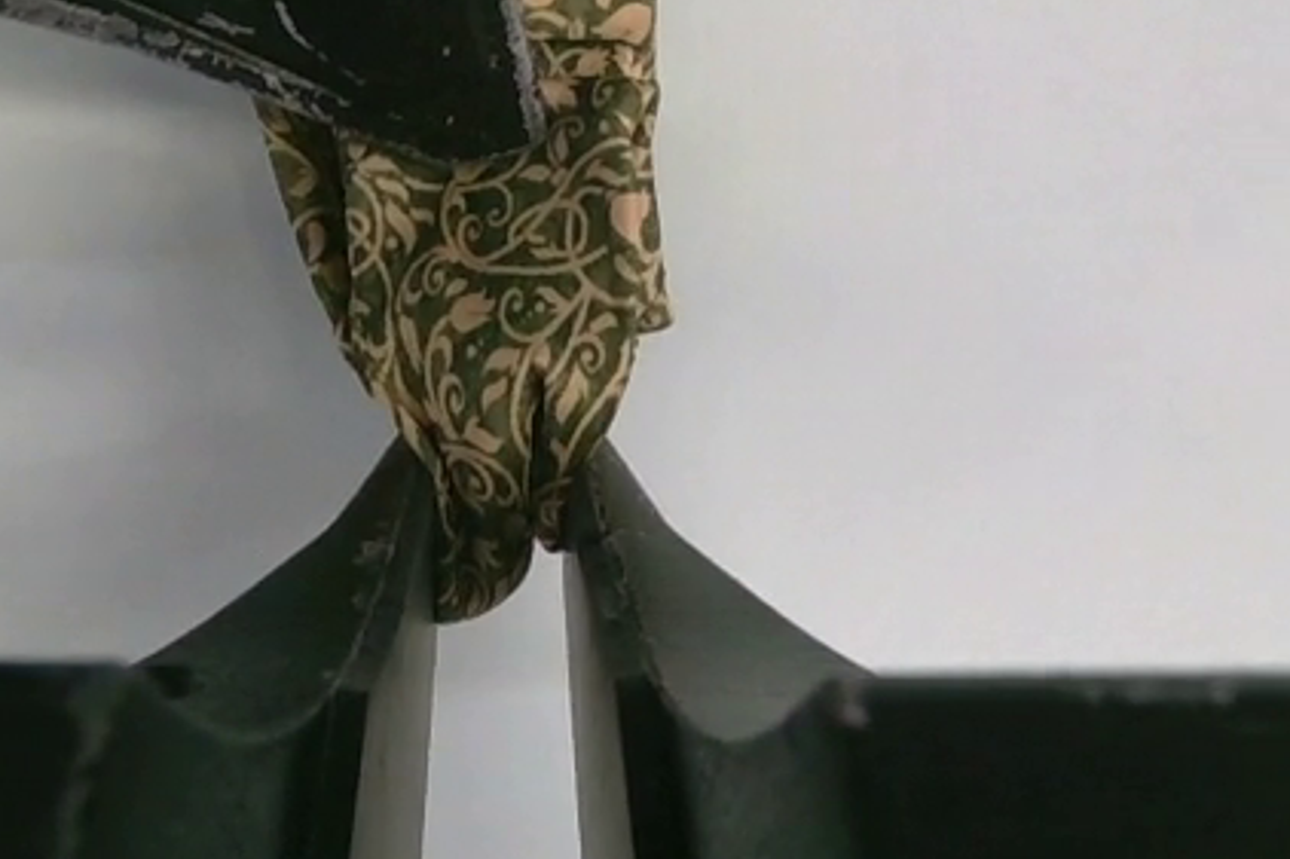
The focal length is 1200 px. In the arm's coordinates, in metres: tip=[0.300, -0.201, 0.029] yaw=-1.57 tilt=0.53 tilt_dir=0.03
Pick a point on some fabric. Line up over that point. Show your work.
Fabric: pixel (490, 288)
Going straight down, the gripper lands at: (503, 463)
Error right in the image ≈ -0.001 m
Error up in the image ≈ 0.025 m
Image right, in the arm's axes = (cos(yaw), sin(yaw)) = (cos(-1.57), sin(-1.57)) = (0.001, -1.000)
Image up, in the arm's axes = (-sin(yaw), cos(yaw)) = (1.000, 0.001)
Move = error right × image right + error up × image up = -0.001 × (0.001, -1.000) + 0.025 × (1.000, 0.001) = (0.025, 0.001) m
New position = tip + move = (0.300, -0.201) + (0.025, 0.001) = (0.325, -0.200) m
Distance to move = √(0.025² + 0.001²) = 0.025 m
Lined up already (within 0.02 m)? 0.025 ≥ 0.02, so no
